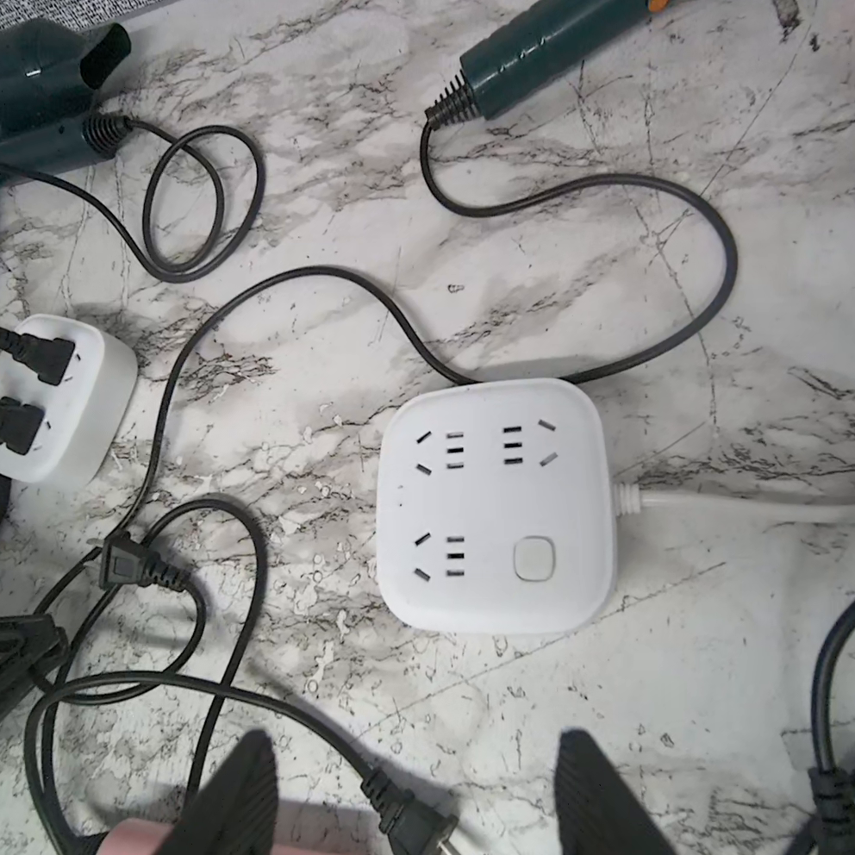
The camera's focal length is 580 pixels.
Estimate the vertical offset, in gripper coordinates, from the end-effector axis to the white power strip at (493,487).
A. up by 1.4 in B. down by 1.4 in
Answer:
B.
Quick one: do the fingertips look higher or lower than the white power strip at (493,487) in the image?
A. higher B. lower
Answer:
B.
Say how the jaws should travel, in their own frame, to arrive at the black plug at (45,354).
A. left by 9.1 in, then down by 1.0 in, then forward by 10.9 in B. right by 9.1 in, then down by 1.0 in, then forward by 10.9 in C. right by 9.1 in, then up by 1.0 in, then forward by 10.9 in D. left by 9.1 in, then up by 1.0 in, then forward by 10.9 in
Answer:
A.
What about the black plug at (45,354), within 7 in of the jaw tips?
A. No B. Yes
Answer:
A.
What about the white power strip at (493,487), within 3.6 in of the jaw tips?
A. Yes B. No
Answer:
B.
